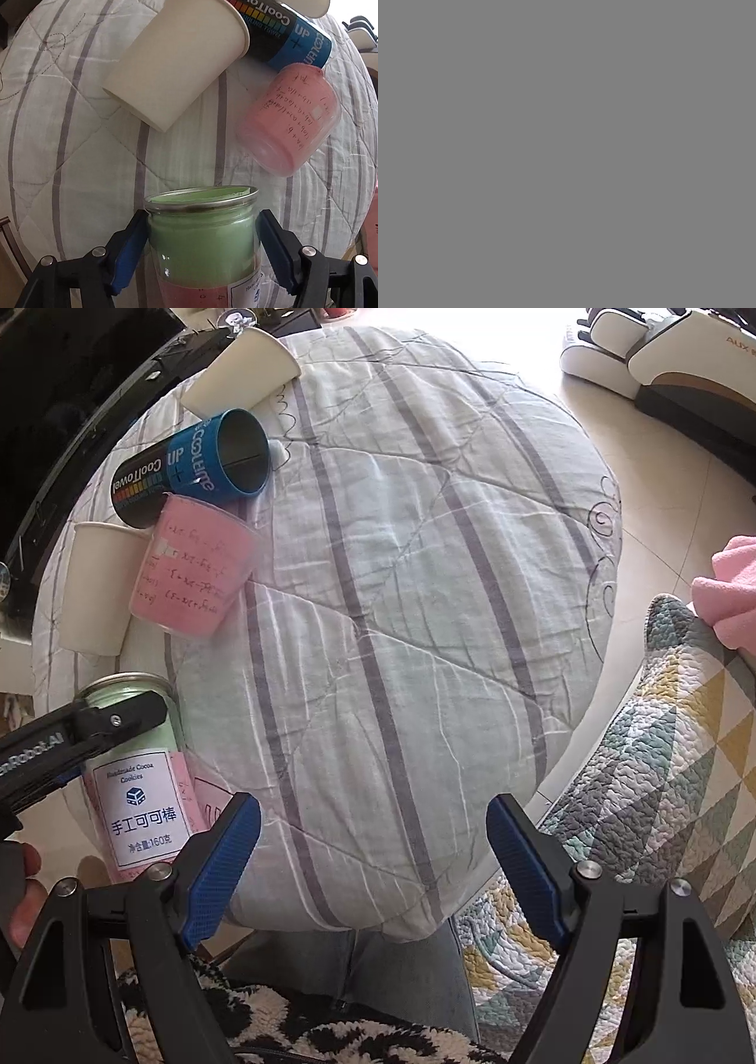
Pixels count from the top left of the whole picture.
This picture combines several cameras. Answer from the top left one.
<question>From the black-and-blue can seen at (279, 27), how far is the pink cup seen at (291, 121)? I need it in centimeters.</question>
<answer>Somewhere around 8.4 centimeters.</answer>
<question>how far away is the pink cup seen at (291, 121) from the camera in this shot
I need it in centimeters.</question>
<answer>Somewhere near 10.5 centimeters.</answer>
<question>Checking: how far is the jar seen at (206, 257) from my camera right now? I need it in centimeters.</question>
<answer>Roughly 8.0 centimeters.</answer>
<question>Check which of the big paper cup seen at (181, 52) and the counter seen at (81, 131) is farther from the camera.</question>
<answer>I'd go with the counter.</answer>
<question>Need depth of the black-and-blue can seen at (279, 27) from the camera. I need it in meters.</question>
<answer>About 0.118 meters.</answer>
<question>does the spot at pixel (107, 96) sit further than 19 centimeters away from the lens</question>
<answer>no</answer>
